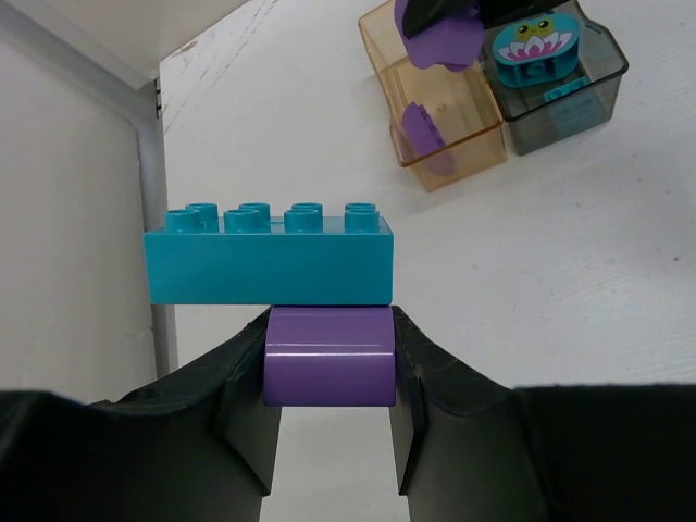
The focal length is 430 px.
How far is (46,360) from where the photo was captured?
16.67 inches

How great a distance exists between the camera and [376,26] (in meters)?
0.376

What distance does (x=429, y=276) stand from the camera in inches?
14.05

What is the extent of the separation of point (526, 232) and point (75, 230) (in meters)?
0.500

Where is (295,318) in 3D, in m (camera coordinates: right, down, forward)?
(-0.014, 0.013, 0.107)

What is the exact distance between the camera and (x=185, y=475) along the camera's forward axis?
61mm

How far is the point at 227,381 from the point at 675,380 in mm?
303

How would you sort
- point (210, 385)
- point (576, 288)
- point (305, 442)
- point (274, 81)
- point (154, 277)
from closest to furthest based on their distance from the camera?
point (210, 385)
point (154, 277)
point (576, 288)
point (305, 442)
point (274, 81)

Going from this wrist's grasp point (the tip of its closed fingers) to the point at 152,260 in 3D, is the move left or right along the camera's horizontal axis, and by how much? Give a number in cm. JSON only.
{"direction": "left", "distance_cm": 4.4}

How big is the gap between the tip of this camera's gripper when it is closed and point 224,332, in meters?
0.317

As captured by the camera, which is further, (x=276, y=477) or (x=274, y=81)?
(x=274, y=81)

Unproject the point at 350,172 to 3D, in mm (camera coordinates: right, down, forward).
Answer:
(0, -92, 416)

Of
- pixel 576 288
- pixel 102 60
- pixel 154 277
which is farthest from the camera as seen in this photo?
pixel 102 60

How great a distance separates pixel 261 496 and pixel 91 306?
1.565ft

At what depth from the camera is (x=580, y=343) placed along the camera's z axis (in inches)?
11.73

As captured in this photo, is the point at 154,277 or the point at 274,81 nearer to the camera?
the point at 154,277

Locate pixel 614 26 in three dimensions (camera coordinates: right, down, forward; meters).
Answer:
(0.212, -0.193, 0.338)

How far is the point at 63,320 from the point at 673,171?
0.574 meters

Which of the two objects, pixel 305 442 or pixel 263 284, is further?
pixel 305 442

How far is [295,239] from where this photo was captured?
10.5 cm

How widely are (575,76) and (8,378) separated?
0.556 m

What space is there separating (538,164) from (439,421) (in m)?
0.337

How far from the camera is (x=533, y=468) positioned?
3.2 centimetres

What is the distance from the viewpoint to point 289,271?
0.354ft

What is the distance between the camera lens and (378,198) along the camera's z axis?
0.396 m

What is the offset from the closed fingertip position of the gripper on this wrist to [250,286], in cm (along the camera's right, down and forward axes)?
(-2.0, -1.1, -4.0)

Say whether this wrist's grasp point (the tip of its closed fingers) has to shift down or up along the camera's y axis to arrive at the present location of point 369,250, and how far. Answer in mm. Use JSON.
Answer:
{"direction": "up", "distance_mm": 20}
